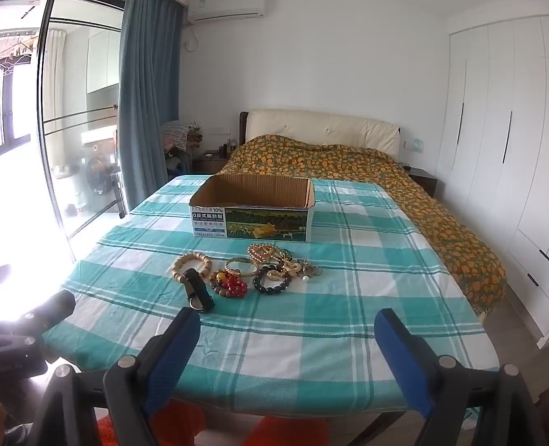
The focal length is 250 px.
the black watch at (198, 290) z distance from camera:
0.361 m
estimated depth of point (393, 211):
0.756 m
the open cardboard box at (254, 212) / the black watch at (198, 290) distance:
0.236 m
